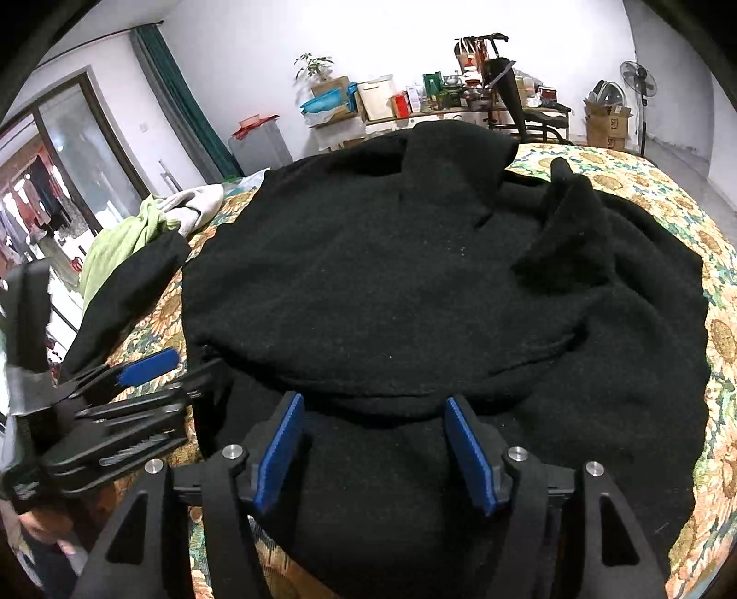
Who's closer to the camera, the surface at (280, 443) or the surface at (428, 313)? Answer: The surface at (280, 443) is closer to the camera.
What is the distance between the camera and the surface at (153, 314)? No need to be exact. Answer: It's 336 mm away.
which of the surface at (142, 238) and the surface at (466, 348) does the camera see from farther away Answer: The surface at (142, 238), it's more distant.
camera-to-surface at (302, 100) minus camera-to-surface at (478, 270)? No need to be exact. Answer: I'd say 1662 mm.
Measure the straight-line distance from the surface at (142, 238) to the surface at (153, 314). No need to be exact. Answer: The distance is about 153 mm.
